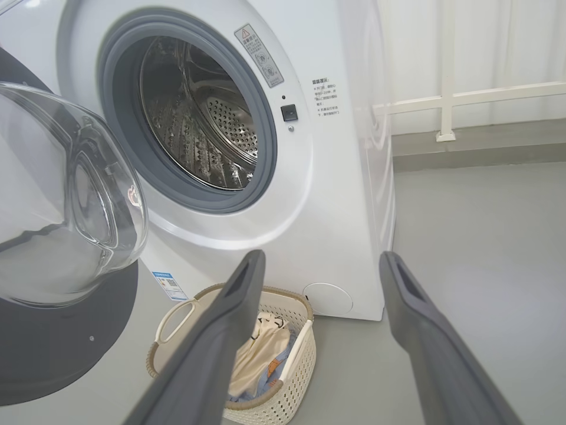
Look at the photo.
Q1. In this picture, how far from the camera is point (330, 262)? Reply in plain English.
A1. In camera coordinates, point (330, 262) has a depth of 54.9 centimeters.

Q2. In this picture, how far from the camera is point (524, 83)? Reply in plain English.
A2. In camera coordinates, point (524, 83) has a depth of 103.9 centimeters.

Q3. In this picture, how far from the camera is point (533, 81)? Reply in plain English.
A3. In camera coordinates, point (533, 81) has a depth of 102.2 centimeters.

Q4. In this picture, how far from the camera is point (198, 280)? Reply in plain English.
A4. In camera coordinates, point (198, 280) has a depth of 74.6 centimeters.

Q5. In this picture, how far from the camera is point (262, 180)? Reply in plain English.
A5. In camera coordinates, point (262, 180) has a depth of 52.6 centimeters.

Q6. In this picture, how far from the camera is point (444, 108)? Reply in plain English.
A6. In camera coordinates, point (444, 108) has a depth of 114.9 centimeters.

